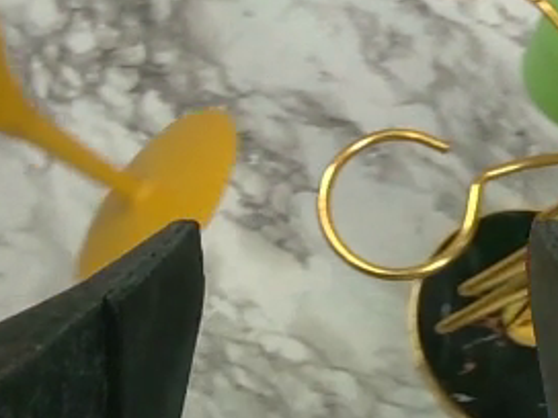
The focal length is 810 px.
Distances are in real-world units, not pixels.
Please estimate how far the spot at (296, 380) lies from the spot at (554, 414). About 41.7 cm.
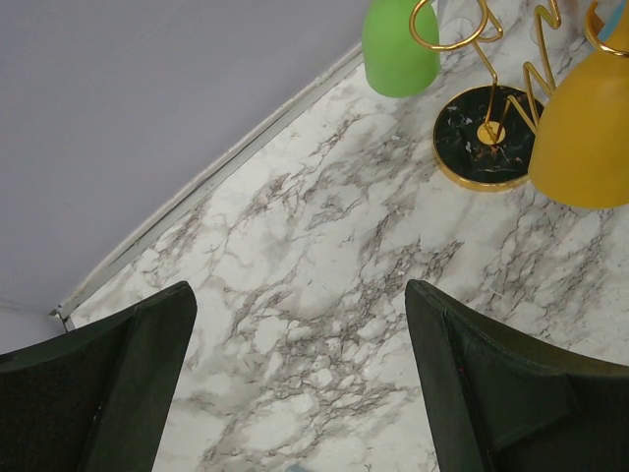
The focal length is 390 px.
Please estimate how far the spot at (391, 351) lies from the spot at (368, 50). About 35.5 cm.
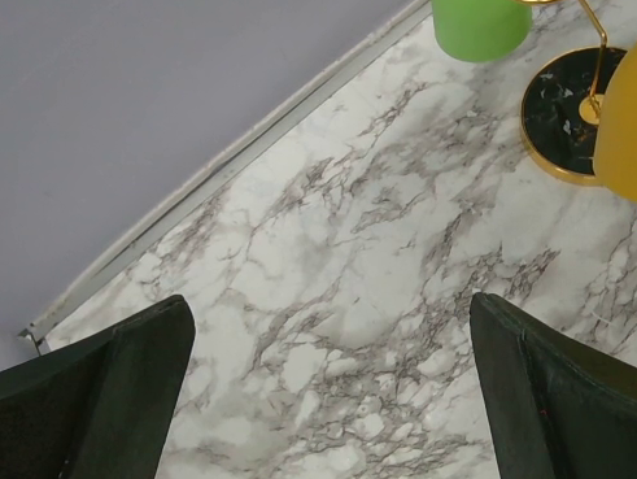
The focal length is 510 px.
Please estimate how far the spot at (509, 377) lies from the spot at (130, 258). About 63.5 cm.
